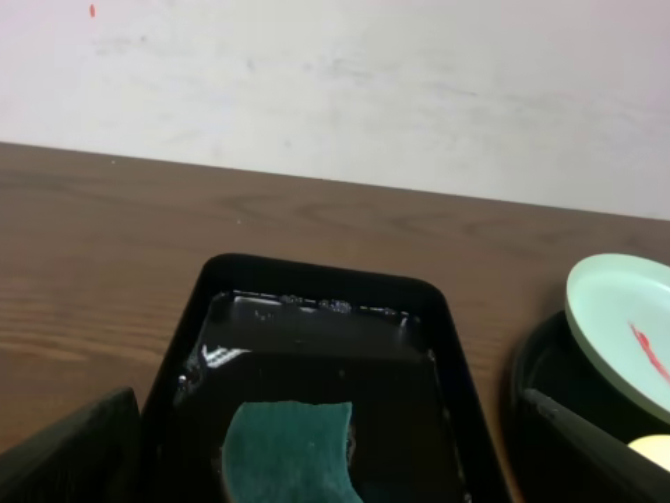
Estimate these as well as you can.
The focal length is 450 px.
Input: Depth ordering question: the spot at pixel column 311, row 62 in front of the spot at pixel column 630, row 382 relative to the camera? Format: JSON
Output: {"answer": false}
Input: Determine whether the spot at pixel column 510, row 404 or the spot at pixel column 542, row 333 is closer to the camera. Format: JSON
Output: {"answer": "spot at pixel column 510, row 404"}
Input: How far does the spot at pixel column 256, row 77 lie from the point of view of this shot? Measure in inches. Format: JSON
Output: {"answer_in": 20.2}
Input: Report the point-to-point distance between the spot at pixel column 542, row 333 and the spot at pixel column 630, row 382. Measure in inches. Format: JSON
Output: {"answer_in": 2.7}
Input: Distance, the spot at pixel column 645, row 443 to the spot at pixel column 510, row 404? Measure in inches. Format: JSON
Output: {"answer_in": 3.1}
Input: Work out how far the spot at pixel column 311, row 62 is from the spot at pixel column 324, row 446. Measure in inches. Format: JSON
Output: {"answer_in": 16.3}
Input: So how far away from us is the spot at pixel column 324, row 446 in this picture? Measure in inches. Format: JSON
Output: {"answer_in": 10.0}
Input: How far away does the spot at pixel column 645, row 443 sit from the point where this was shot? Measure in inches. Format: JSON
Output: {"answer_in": 10.9}
